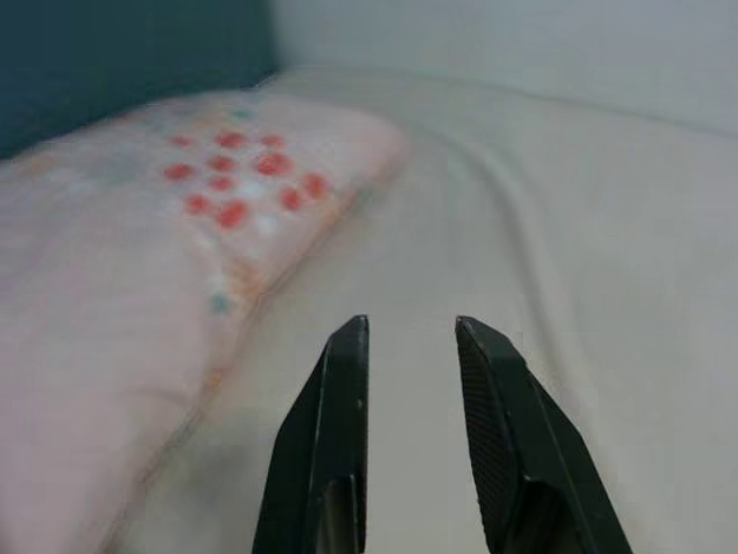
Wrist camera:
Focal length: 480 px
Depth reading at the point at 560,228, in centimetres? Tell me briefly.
Depth: 58.4cm.

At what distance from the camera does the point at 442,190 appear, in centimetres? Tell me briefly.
About 64.5cm.

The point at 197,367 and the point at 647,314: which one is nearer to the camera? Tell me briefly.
the point at 197,367

